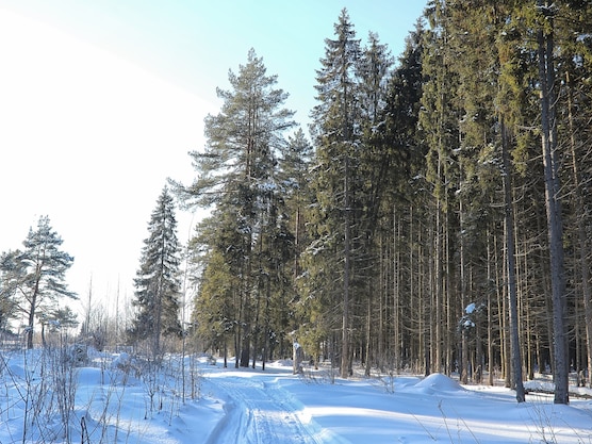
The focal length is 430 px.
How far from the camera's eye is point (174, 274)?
39.3 m

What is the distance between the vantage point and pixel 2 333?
8.54m

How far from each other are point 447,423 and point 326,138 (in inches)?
664

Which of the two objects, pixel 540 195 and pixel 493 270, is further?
pixel 493 270

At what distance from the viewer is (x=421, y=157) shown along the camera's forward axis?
2450 centimetres

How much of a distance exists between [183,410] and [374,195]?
1822 centimetres

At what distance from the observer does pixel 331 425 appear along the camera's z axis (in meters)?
7.86

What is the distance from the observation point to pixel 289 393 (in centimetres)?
1338

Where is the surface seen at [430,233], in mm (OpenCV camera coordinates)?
(7335, 634, 23419)

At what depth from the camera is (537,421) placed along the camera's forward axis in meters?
8.41

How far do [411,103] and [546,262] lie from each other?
11121mm

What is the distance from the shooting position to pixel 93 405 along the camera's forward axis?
784 centimetres

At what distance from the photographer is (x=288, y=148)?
2880cm

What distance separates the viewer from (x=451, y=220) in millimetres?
23322

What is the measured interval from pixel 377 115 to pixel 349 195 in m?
5.08

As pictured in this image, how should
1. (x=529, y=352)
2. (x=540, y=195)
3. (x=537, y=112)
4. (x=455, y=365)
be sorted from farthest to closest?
(x=455, y=365) > (x=529, y=352) > (x=540, y=195) > (x=537, y=112)

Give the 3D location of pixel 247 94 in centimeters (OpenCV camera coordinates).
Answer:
(-329, -869, 2929)

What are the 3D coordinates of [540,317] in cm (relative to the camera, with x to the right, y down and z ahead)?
(1395, 547, 2454)

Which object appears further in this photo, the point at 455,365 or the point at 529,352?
the point at 455,365

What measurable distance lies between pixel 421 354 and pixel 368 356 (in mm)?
11546

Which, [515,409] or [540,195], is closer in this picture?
[515,409]

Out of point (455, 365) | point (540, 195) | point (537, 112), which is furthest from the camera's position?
point (455, 365)

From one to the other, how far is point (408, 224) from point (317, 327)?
420 inches
